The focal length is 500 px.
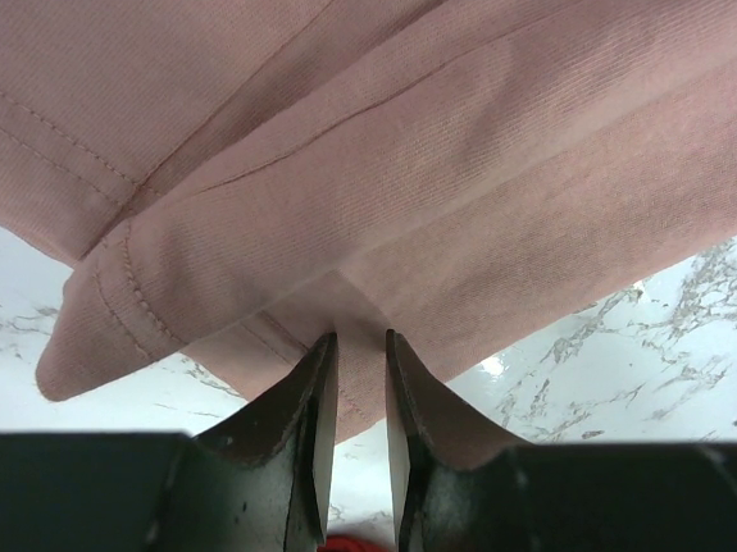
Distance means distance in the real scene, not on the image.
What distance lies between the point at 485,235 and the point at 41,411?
0.14 meters

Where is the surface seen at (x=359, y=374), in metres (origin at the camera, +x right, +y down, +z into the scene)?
(-0.003, 0.031, 0.160)

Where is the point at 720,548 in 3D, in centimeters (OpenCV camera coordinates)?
(2.1, 1.6, 3.0)

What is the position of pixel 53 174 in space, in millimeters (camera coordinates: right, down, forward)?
(-63, -20, 100)

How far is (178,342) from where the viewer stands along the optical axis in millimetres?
96

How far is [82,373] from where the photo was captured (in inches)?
3.63

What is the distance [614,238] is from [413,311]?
0.06m

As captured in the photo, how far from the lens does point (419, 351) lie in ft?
0.51

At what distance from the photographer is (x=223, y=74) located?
0.09m

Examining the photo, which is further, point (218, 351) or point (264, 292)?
point (218, 351)

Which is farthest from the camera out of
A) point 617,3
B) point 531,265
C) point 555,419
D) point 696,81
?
point 555,419

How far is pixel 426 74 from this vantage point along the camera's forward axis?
0.09 meters

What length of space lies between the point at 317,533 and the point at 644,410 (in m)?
0.19

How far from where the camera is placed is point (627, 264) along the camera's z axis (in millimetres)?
144

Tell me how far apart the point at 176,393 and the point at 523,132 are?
13.0cm

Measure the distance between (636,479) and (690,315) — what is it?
0.18m

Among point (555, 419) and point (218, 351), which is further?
point (555, 419)

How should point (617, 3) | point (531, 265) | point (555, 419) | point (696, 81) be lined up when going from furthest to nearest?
point (555, 419) > point (531, 265) > point (696, 81) > point (617, 3)

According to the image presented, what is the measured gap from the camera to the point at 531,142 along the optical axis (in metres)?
0.08

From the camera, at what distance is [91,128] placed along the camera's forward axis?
9.6 centimetres

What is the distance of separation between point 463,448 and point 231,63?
0.08m

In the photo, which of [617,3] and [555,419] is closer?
[617,3]

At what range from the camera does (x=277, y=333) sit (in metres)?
0.14
